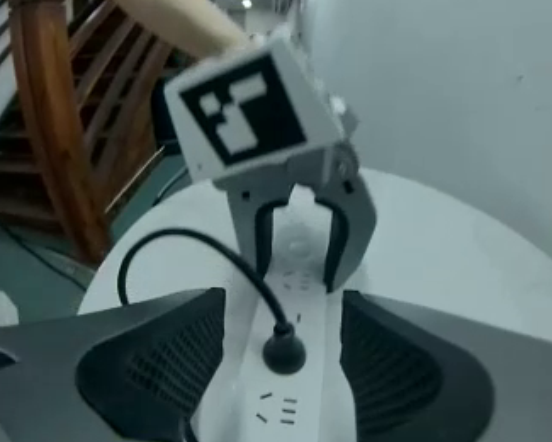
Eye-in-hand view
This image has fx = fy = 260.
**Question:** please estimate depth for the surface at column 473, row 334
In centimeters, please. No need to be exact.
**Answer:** roughly 6cm

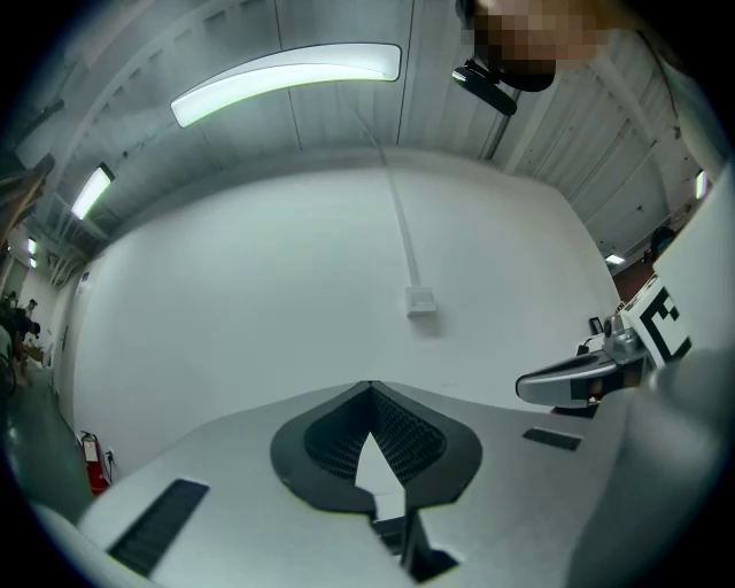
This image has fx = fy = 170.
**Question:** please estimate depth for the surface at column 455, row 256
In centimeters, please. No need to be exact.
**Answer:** roughly 64cm

